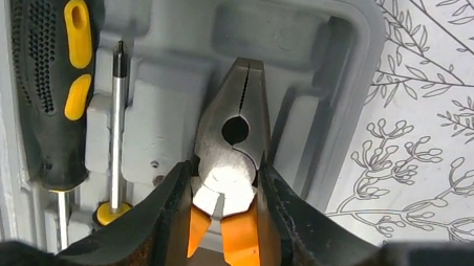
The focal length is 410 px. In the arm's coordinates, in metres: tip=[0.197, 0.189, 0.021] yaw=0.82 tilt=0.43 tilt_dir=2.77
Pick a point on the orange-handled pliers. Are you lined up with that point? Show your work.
Orange-handled pliers: at (234, 129)
Spot straight below the gripper: (225, 172)
Error right in the image ≈ 0.003 m
Error up in the image ≈ 0.018 m
Image right, in the arm's axes = (cos(yaw), sin(yaw)) = (cos(0.82), sin(0.82)) = (0.682, 0.731)
Image up, in the arm's axes = (-sin(yaw), cos(yaw)) = (-0.731, 0.682)
Move = error right * image right + error up * image up = 0.003 * (0.682, 0.731) + 0.018 * (-0.731, 0.682) = (-0.011, 0.014) m
Goal = tip + move = (0.197, 0.189) + (-0.011, 0.014) = (0.186, 0.203) m
Length of the move = sqrt((-0.011)^2 + 0.014^2) = 0.018 m
Lined up (within 0.02 m)? 0.018 < 0.02, so yes
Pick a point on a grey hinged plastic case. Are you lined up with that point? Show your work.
Grey hinged plastic case: at (189, 14)
Spot straight below the gripper: (225, 172)
Error right in the image ≈ -0.014 m
Error up in the image ≈ 0.052 m
Image right, in the arm's axes = (cos(yaw), sin(yaw)) = (cos(0.82), sin(0.82)) = (0.682, 0.731)
Image up, in the arm's axes = (-sin(yaw), cos(yaw)) = (-0.731, 0.682)
Move = error right * image right + error up * image up = -0.014 * (0.682, 0.731) + 0.052 * (-0.731, 0.682) = (-0.048, 0.025) m
Goal = tip + move = (0.197, 0.189) + (-0.048, 0.025) = (0.149, 0.214) m
Length of the move = sqrt((-0.048)^2 + 0.025^2) = 0.054 m
Lined up (within 0.02 m)? 0.054 >= 0.02, so no
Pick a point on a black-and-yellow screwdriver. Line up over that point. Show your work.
Black-and-yellow screwdriver: at (54, 35)
Spot straight below the gripper: (225, 172)
Error right in the image ≈ -0.054 m
Error up in the image ≈ 0.049 m
Image right, in the arm's axes = (cos(yaw), sin(yaw)) = (cos(0.82), sin(0.82)) = (0.682, 0.731)
Image up, in the arm's axes = (-sin(yaw), cos(yaw)) = (-0.731, 0.682)
Move = error right * image right + error up * image up = -0.054 * (0.682, 0.731) + 0.049 * (-0.731, 0.682) = (-0.073, -0.006) m
Goal = tip + move = (0.197, 0.189) + (-0.073, -0.006) = (0.124, 0.183) m
Length of the move = sqrt((-0.073)^2 + (-0.006)^2) = 0.073 m
Lined up already (within 0.02 m)? 0.073 >= 0.02, so no
